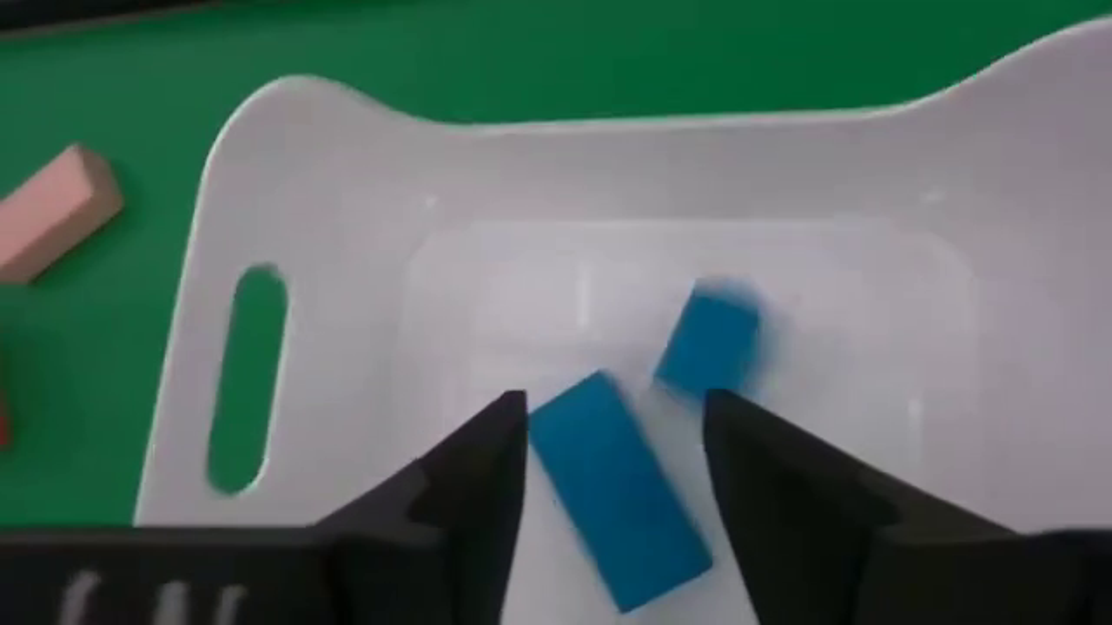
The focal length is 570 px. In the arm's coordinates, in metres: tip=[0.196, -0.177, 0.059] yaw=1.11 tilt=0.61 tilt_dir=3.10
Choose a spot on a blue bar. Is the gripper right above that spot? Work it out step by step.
Blue bar: at (617, 495)
Going straight down, the gripper lands at: (653, 416)
Error right in the image ~ -0.009 m
Error up in the image ~ -0.021 m
Image right, in the arm's axes = (cos(yaw), sin(yaw)) = (cos(1.11), sin(1.11)) = (0.445, 0.896)
Image up, in the arm's axes = (-sin(yaw), cos(yaw)) = (-0.896, 0.445)
Move = error right * image right + error up * image up = -0.009 * (0.445, 0.896) + (-0.021) * (-0.896, 0.445) = (0.015, -0.017) m
Goal = tip + move = (0.196, -0.177) + (0.015, -0.017) = (0.211, -0.194) m
Length of the move = sqrt(0.015**2 + (-0.017)**2) = 0.023 m
Lined up (within 0.02 m)? 0.023 >= 0.02, so no
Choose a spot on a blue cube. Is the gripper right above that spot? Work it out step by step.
Blue cube: at (711, 339)
Going straight down, the gripper lands at: (653, 416)
Error right in the image ~ 0.018 m
Error up in the image ~ 0.019 m
Image right, in the arm's axes = (cos(yaw), sin(yaw)) = (cos(1.11), sin(1.11)) = (0.445, 0.896)
Image up, in the arm's axes = (-sin(yaw), cos(yaw)) = (-0.896, 0.445)
Move = error right * image right + error up * image up = 0.018 * (0.445, 0.896) + 0.019 * (-0.896, 0.445) = (-0.009, 0.025) m
Goal = tip + move = (0.196, -0.177) + (-0.009, 0.025) = (0.187, -0.152) m
Length of the move = sqrt((-0.009)**2 + 0.025**2) = 0.027 m
Lined up (within 0.02 m)? 0.027 >= 0.02, so no
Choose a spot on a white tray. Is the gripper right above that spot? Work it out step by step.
White tray: at (315, 193)
Going straight down, the gripper lands at: (653, 416)
Error right in the image ~ -0.080 m
Error up in the image ~ 0.057 m
Image right, in the arm's axes = (cos(yaw), sin(yaw)) = (cos(1.11), sin(1.11)) = (0.445, 0.896)
Image up, in the arm's axes = (-sin(yaw), cos(yaw)) = (-0.896, 0.445)
Move = error right * image right + error up * image up = -0.080 * (0.445, 0.896) + 0.057 * (-0.896, 0.445) = (-0.087, -0.046) m
Goal = tip + move = (0.196, -0.177) + (-0.087, -0.046) = (0.109, -0.223) m
Length of the move = sqrt((-0.087)**2 + (-0.046)**2) = 0.098 m
Lined up (within 0.02 m)? 0.098 >= 0.02, so no
